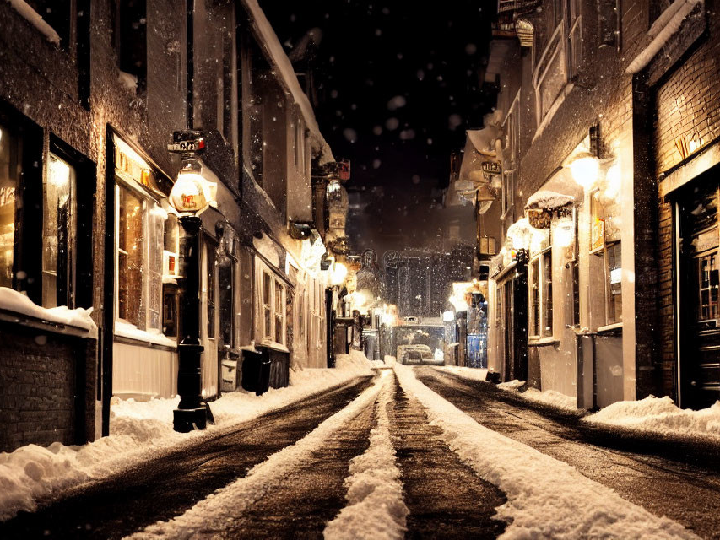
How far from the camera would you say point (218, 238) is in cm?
1416

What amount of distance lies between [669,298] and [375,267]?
5663 centimetres

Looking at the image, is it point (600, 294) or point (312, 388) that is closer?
point (600, 294)

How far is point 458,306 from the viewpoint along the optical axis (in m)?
50.9

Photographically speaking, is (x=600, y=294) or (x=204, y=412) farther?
(x=600, y=294)

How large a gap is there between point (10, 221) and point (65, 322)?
105 cm

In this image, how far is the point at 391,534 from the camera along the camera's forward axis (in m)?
2.99

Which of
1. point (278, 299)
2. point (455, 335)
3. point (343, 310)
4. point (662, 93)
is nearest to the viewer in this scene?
point (662, 93)

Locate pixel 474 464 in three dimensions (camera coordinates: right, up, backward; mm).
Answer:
(775, -1314, -5152)

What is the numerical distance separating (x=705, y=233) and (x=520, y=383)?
33.9ft

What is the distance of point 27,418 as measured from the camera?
593cm

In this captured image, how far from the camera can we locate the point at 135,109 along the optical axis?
9572 mm

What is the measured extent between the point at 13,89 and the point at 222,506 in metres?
4.28

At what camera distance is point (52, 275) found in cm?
745

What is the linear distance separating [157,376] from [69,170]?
4020 millimetres

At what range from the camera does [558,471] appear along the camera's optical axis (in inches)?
180

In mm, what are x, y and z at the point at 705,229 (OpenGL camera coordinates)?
(4392, 510, -9725)

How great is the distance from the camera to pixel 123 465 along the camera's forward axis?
19.5 feet

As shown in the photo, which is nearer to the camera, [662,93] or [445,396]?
[662,93]

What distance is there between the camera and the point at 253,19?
686 inches

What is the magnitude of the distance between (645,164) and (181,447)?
780 cm

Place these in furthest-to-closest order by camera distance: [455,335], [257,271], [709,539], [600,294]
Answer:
[455,335] > [257,271] > [600,294] > [709,539]

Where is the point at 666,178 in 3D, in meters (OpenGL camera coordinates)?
(4.24, 1.27, -10.58)
